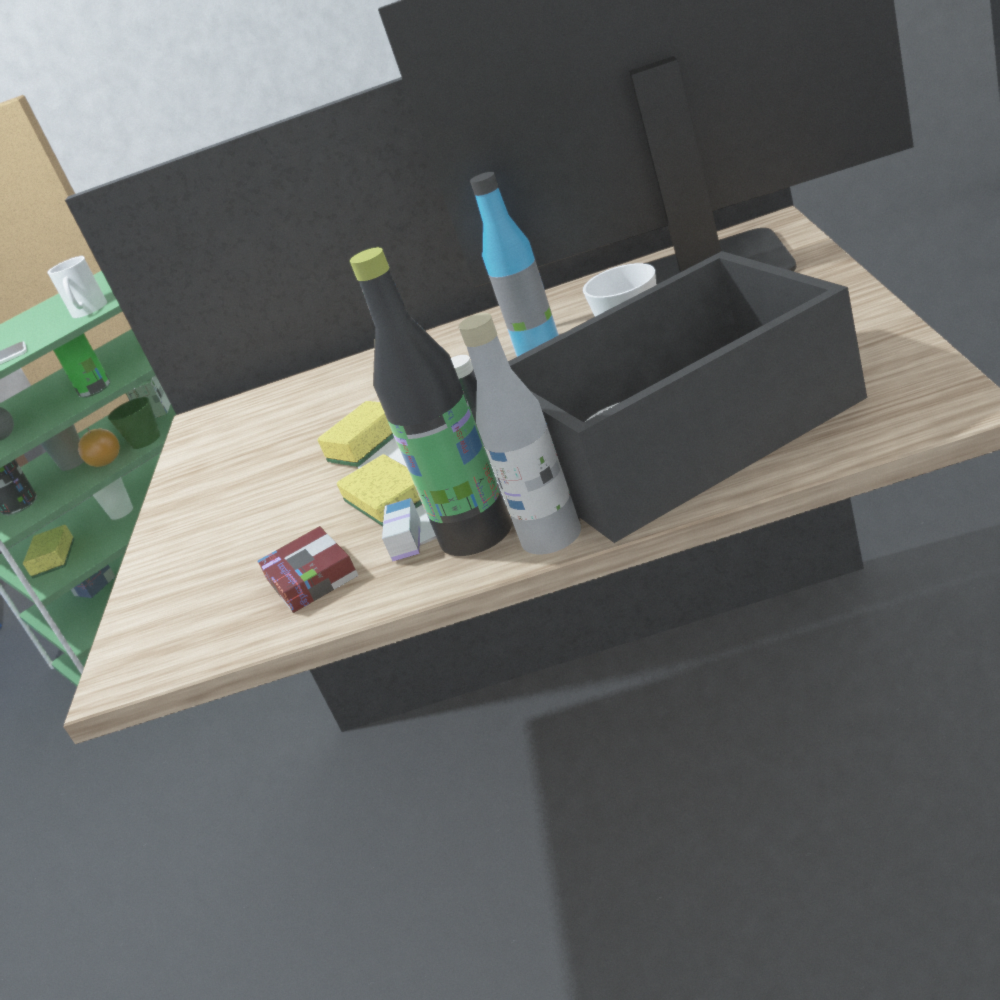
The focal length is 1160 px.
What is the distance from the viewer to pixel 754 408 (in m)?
1.083

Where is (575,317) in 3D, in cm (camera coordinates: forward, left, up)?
(154.2, -10.0, 24.2)

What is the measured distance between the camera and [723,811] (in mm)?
1657

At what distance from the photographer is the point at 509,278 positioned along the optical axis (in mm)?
1418

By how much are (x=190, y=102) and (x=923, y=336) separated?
3702 millimetres

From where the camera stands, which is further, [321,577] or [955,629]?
[955,629]

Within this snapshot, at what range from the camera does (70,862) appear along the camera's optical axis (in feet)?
6.606

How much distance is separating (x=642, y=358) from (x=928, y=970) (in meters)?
0.795

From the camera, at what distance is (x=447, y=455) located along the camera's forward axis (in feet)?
3.516

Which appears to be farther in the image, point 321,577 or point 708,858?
point 708,858

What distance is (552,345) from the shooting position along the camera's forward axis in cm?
118.4

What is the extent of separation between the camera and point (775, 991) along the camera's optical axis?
140.2 cm

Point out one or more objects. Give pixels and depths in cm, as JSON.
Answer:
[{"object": "box", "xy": [307, 568], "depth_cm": 115.7}]

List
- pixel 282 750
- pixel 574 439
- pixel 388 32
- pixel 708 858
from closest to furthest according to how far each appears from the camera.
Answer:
pixel 574 439 → pixel 388 32 → pixel 708 858 → pixel 282 750

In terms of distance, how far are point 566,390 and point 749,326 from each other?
0.215 meters

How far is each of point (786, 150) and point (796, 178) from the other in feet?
0.127

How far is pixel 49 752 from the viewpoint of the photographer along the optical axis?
2315 millimetres

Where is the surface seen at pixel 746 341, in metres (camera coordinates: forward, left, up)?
(1.053, -0.223, 0.143)
